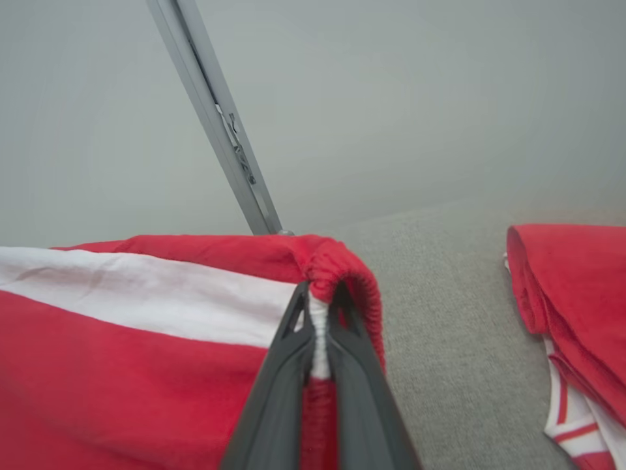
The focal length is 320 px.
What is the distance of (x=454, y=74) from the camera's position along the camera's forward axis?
1.841 feet

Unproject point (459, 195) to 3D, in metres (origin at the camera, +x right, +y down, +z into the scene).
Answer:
(0.301, -0.081, 0.663)

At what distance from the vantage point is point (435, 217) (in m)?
0.37

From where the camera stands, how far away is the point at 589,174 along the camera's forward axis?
1.990 feet

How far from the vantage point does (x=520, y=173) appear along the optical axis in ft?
2.07

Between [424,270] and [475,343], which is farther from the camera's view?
[424,270]

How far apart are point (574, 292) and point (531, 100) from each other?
511 mm

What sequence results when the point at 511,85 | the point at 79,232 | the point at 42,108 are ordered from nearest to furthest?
the point at 511,85 < the point at 42,108 < the point at 79,232

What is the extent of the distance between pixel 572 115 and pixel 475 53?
0.21 meters

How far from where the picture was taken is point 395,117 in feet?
1.99

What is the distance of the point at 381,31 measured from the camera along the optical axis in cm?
54.3

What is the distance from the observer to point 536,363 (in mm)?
183

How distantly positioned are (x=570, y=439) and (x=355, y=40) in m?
0.59

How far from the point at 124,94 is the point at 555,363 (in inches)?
29.52

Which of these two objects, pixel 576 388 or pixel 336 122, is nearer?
pixel 576 388

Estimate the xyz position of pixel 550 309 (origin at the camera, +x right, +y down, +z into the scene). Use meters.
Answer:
(0.146, 0.046, 0.191)

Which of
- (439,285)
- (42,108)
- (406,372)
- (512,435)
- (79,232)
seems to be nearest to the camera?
(512,435)

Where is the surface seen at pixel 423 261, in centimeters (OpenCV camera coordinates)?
(10.3, 2.4, 29.8)

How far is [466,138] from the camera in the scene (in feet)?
2.00

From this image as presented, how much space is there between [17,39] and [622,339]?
916 mm

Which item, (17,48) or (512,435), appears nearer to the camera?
(512,435)

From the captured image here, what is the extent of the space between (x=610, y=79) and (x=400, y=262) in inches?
21.96

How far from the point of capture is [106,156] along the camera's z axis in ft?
2.26
